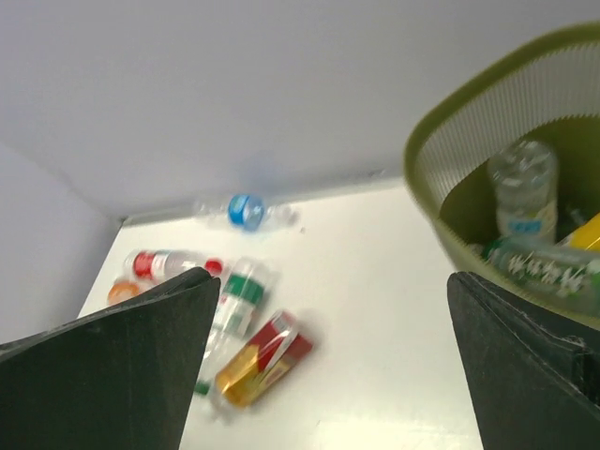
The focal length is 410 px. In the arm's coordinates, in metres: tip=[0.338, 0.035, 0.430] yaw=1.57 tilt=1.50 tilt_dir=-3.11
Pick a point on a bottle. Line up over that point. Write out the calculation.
Bottle: pixel (521, 168)
Spot straight below the gripper: (478, 434)
Error right in the picture ≈ 0.108 m
Error up in the picture ≈ 0.212 m
Picture right, in the arm's axes = (cos(yaw), sin(yaw)) = (cos(1.57), sin(1.57)) = (0.001, 1.000)
Picture up, in the arm's axes = (-sin(yaw), cos(yaw)) = (-1.000, 0.001)
Move = error right * picture right + error up * picture up = 0.108 * (0.001, 1.000) + 0.212 * (-1.000, 0.001) = (-0.212, 0.108) m
Goal = tip + move = (0.338, 0.035) + (-0.212, 0.108) = (0.126, 0.143) m
Distance to move = sqrt((-0.212)^2 + 0.108^2) = 0.238 m
Lined up before moving (within 0.02 m)? 0.238 >= 0.02, so no
